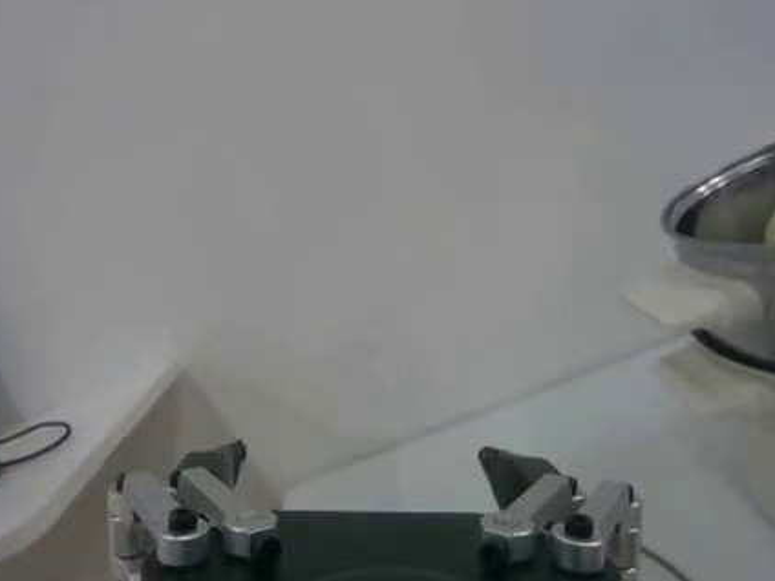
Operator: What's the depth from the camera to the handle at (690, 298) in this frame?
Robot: 0.335m
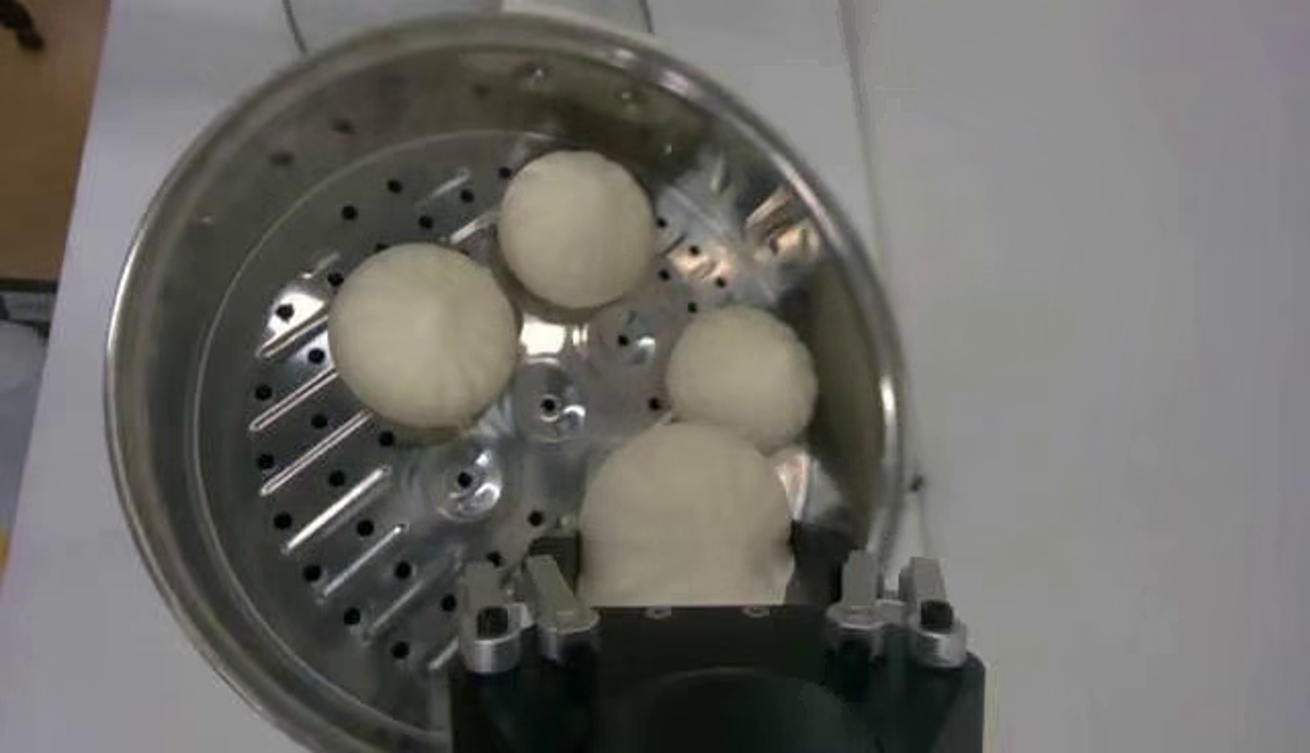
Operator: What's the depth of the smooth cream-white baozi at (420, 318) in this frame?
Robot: 0.253m
